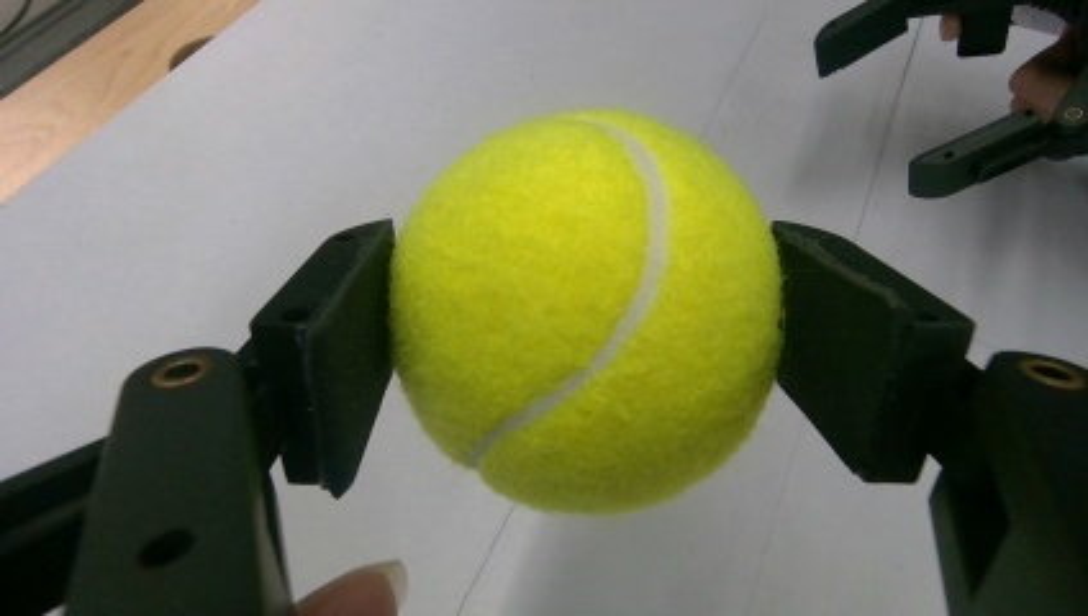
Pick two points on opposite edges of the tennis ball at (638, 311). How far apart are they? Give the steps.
True size ≈ 6.6 cm
Edges: (391, 311), (778, 311)
Size in pixels = 778 − 391 = 387 px
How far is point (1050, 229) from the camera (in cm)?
28.7
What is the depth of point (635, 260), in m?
0.082
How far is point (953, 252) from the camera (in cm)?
27.9
